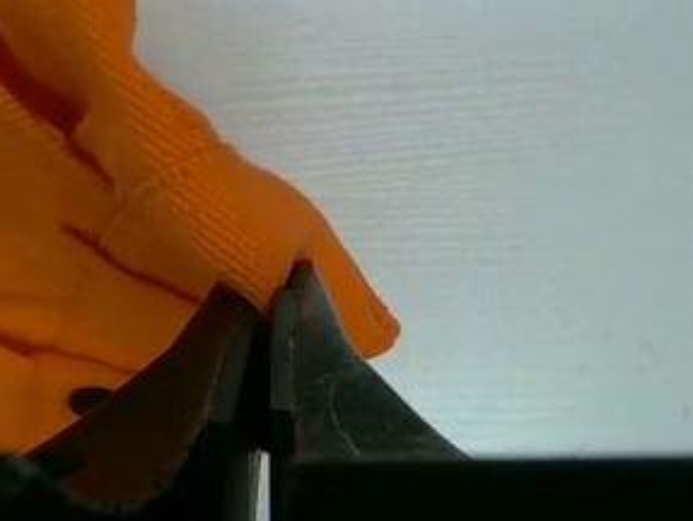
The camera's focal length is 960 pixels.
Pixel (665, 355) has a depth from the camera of 37.9 centimeters.
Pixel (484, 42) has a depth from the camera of 34.9 centimeters.
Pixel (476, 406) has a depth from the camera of 36.9 centimeters.
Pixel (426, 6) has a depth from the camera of 34.4 centimeters.
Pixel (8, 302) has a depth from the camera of 30.0 centimeters.
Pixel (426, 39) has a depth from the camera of 34.5 centimeters.
